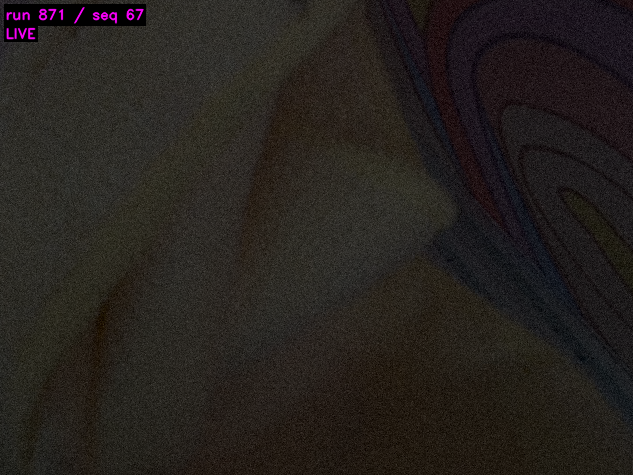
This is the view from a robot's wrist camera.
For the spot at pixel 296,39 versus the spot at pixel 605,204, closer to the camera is the spot at pixel 296,39.
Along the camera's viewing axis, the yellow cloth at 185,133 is 7 centimetres out.
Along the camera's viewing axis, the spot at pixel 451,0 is 44 centimetres out.
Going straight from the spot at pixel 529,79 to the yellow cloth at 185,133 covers 39 centimetres.
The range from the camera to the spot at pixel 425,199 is 11 centimetres.
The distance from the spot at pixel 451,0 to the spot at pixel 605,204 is 15 centimetres.
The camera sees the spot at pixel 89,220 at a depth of 7 centimetres.
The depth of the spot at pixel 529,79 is 43 centimetres.
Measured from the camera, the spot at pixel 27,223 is 7 centimetres away.
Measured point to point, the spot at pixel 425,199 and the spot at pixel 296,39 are 4 centimetres apart.
